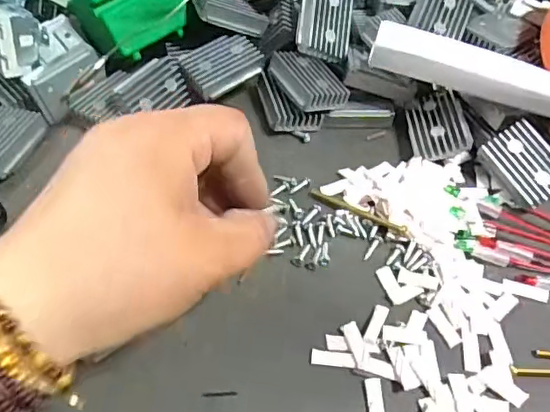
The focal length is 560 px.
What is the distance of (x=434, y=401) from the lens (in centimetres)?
24.2

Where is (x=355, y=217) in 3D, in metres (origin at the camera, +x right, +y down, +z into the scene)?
(0.044, 0.006, 0.303)

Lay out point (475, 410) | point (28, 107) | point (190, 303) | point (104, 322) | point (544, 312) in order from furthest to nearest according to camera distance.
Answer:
point (28, 107) → point (544, 312) → point (475, 410) → point (190, 303) → point (104, 322)

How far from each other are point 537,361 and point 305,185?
0.480ft

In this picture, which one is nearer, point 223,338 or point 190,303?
point 190,303

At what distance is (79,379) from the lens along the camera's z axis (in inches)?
9.55

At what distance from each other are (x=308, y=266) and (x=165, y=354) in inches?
3.27

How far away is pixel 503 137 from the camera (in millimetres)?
316

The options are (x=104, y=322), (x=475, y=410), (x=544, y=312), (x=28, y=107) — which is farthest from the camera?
(x=28, y=107)

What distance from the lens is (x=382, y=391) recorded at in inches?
9.69

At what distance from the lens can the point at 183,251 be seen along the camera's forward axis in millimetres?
191

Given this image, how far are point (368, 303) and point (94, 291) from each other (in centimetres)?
14.6

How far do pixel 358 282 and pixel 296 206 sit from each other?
0.06 metres

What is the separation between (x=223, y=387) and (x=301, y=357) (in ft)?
0.12

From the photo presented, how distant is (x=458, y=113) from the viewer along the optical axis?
1.117 feet

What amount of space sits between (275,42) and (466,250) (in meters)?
0.17

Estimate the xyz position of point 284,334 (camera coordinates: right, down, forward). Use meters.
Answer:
(0.004, 0.061, 0.264)

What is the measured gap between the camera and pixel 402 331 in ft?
0.86

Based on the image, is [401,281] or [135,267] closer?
[135,267]

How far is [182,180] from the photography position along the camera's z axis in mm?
194

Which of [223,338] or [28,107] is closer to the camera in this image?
[223,338]

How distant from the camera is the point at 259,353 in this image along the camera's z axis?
257 mm

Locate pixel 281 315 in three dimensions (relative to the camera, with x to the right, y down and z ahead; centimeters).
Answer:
(0.3, 5.3, 27.0)
